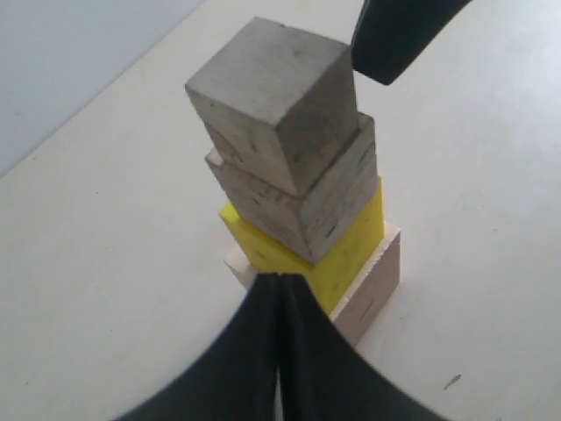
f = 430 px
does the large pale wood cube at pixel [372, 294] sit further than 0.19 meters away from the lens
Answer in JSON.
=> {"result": true}
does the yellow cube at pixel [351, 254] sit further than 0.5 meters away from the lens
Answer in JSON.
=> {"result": false}
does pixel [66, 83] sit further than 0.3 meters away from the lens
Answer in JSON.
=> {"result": true}
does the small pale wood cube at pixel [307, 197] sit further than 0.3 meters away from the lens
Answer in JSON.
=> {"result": false}
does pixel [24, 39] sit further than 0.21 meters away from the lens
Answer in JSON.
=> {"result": true}
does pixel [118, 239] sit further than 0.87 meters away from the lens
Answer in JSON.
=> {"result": false}
